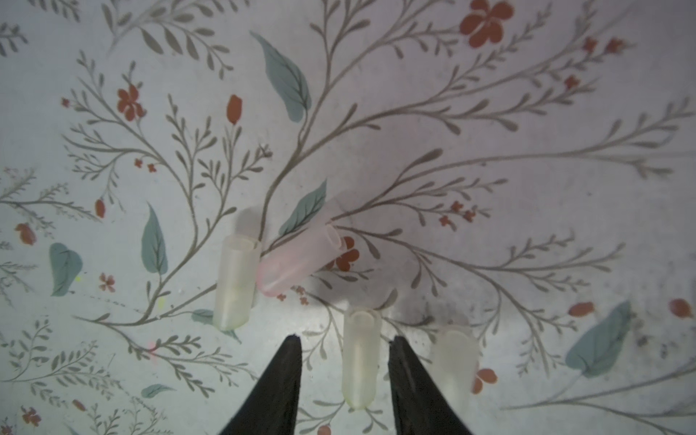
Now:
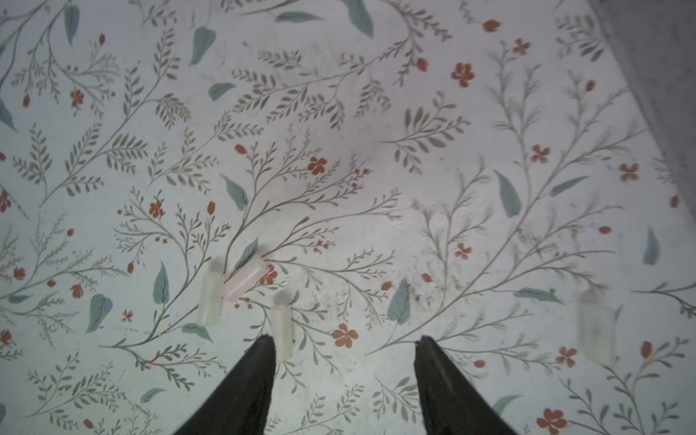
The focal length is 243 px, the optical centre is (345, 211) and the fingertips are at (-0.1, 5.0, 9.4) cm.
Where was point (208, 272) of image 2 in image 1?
[231, 236]
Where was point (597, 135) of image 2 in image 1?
out of view
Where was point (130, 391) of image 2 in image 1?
[126, 380]
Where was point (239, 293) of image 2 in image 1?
[287, 283]
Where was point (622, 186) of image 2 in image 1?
out of view
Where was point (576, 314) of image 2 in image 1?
out of view
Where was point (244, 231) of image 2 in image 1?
[300, 165]
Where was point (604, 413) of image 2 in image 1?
out of view
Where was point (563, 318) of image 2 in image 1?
out of view
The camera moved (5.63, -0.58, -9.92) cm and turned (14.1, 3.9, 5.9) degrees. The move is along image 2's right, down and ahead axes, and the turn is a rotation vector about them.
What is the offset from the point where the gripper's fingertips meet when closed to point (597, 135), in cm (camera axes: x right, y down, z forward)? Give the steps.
In image 1: out of view, so can't triangulate
Depth by eye ≈ 17.6 cm
Right of the camera ≈ 18.3 cm
Down from the camera ≈ -5.1 cm
Offset = (right, down, depth) - fingertips = (18.3, -5.1, 17.6) - (-0.1, 5.0, 9.4) = (18.4, -10.1, 8.2) cm
Would closing now pinch that exact spot? no
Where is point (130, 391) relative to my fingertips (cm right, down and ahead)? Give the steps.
In image 1: (126, 380)
Lens distortion: small
Without the rotation = (126, 380) rotated by (-14.1, -3.9, -5.9) degrees = (54, 545)
Shift in y = 545 - 391 = 154 px
Pixels from centre = 545 - 211 = 334 px
Depth = (focal length × move down - pixels from centre × move ahead) / shift = (243 × (-0.58) - 334 × (-9.92)) / 154 = (-140.94 - (-3313.28)) / 154 = 3172.34 / 154 = 20.6 cm
Right of the camera ≈ -18.3 cm
Down from the camera ≈ 14.3 cm
Offset = (right, down, depth) - fingertips = (-18.3, 14.3, 20.6) - (-0.1, 5.0, 9.4) = (-18.2, 9.3, 11.2) cm
Would closing now pinch that exact spot? no
